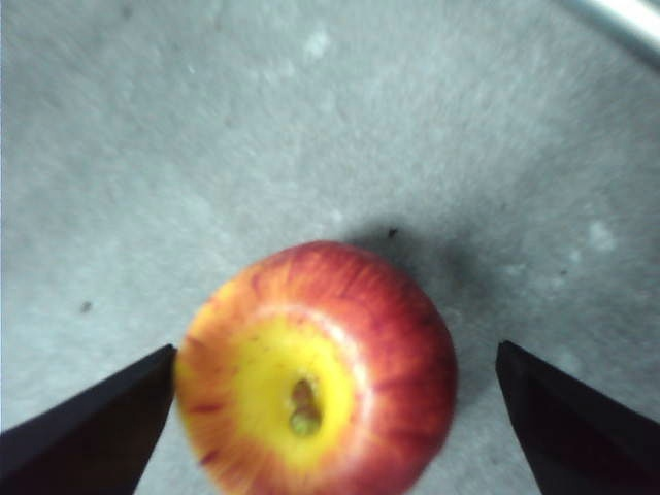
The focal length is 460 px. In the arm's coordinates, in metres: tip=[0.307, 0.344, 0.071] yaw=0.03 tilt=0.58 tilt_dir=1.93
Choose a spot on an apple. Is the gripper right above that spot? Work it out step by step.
Apple: at (318, 384)
Spot straight below the gripper: (341, 357)
Gap right in the image: about -0.001 m
Gap up in the image: about -0.005 m
Image right, in the arm's axes = (cos(yaw), sin(yaw)) = (cos(0.03), sin(0.03)) = (1.000, 0.030)
Image up, in the arm's axes = (-sin(yaw), cos(yaw)) = (-0.030, 1.000)
Move = gap right * image right + gap up * image up = -0.001 * (1.000, 0.030) + (-0.005) * (-0.030, 1.000) = (-0.001, -0.005) m
Goal = tip + move = (0.307, 0.344) + (-0.001, -0.005) = (0.306, 0.339) m
Distance to move = sqrt((-0.001)^2 + (-0.005)^2) = 0.005 m
Lined up (within 0.02 m)? 0.005 < 0.02, so yes
